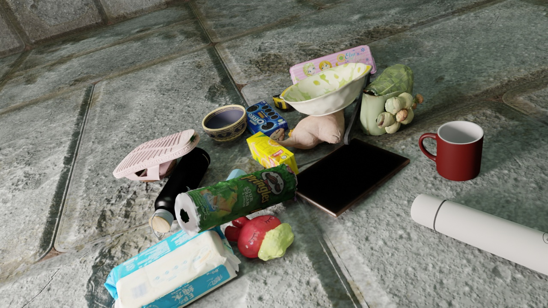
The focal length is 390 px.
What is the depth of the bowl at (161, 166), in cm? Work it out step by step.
Edge pixels: (135, 174), (177, 160)
Physical size ≈ 10.5 cm
Apparent size = √((177 − 135)² + (174 − 160)²) = 44 px
Depth = focal length × physical size ÷ apparent size = 390 × 10.5 ÷ 44 = 93.1 cm
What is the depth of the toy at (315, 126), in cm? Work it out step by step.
Edge pixels: (276, 141), (345, 127)
Physical size ≈ 16.6 cm
Apparent size = √((345 − 276)² + (141 − 127)²) = 70 px
Depth = focal length × physical size ÷ apparent size = 390 × 16.6 ÷ 70 = 92.5 cm
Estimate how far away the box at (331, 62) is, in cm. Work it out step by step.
Edge pixels: (289, 70), (374, 59)
Physical size ≈ 24.3 cm
Apparent size = √((374 − 289)² + (70 − 59)²) = 86 px
Depth = focal length × physical size ÷ apparent size = 390 × 24.3 ÷ 86 = 110.2 cm
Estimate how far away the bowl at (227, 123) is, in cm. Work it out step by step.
Edge pixels: (201, 123), (247, 123)
Physical size ≈ 11.3 cm
Apparent size = 247 − 201 = 46 px
Depth = focal length × physical size ÷ apparent size = 390 × 11.3 ÷ 46 = 95.8 cm
